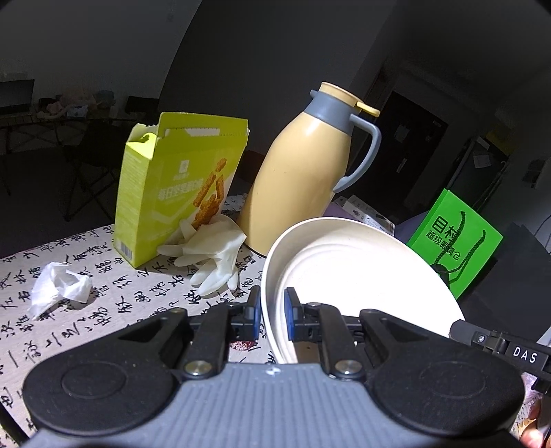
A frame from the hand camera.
Which object lies further away from the lens, the spot at pixel (x=234, y=318) or the spot at pixel (x=302, y=33)?
a: the spot at pixel (x=302, y=33)
b: the spot at pixel (x=234, y=318)
Answer:
a
Of the spot at pixel (x=94, y=81) and the spot at pixel (x=195, y=153), which lies nearer to the camera?
a: the spot at pixel (x=195, y=153)
b: the spot at pixel (x=94, y=81)
Answer:
a
Given the spot at pixel (x=340, y=122) and the spot at pixel (x=220, y=28), return the one farther from the camera.
a: the spot at pixel (x=220, y=28)
b: the spot at pixel (x=340, y=122)
Answer:
a
How far away from the viewer does the spot at pixel (x=481, y=176) sit?
a: 4.1 meters
b: 1.3 meters
c: 7.3 meters
d: 2.3 meters
Answer:
d
Tell me how far it is between the spot at pixel (x=94, y=81) and the spot at pixel (x=234, y=318).
a: 2.4 meters
b: 4.5 meters
Answer:
a
